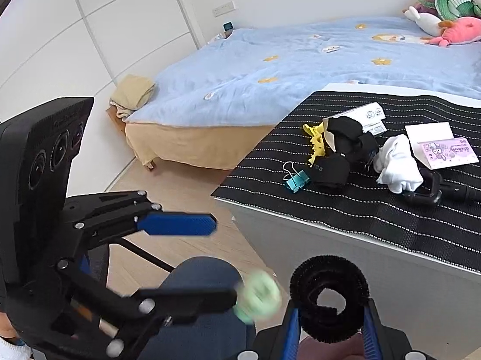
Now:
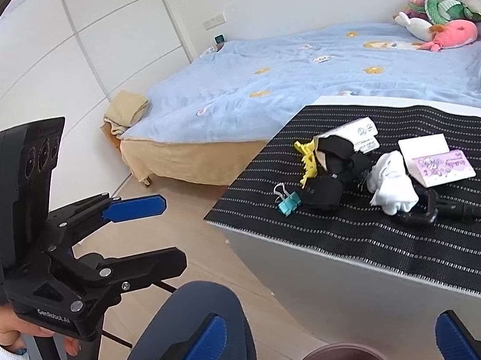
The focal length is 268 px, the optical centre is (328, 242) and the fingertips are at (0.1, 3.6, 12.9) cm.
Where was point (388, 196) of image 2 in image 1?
[394, 175]
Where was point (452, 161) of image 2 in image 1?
[457, 147]
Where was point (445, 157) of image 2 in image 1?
[449, 143]
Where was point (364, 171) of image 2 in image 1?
[371, 152]
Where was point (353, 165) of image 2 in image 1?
[361, 145]
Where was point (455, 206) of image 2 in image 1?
[458, 189]
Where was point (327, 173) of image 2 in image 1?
[335, 153]
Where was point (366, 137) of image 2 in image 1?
[374, 121]
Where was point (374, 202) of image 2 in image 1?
[380, 180]
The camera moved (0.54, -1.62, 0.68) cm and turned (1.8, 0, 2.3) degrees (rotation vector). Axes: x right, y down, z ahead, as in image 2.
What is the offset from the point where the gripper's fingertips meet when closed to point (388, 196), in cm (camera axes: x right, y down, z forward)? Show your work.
Match in image 1: (394, 175)
Lens distortion: too large to triangulate
Depth by eye ~ 23.1 cm
Right of the camera ~ 5.3 cm
Down from the camera ~ -4.1 cm
From the fingertips = (right, down, depth) - fingertips = (5.3, -4.1, 23.1) - (0.1, 3.6, 12.9) = (5.2, -7.7, 10.2) cm
Between the fingers? no
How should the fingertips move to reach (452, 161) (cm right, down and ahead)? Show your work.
Match in image 1: (457, 147)
Lens distortion: too large to triangulate
Depth by eye ~ 26.0 cm
Right of the camera ~ 13.5 cm
Down from the camera ~ -8.9 cm
From the fingertips = (right, down, depth) - fingertips = (13.5, -8.9, 26.0) - (0.1, 3.6, 12.9) = (13.4, -12.5, 13.1) cm
Between the fingers? no
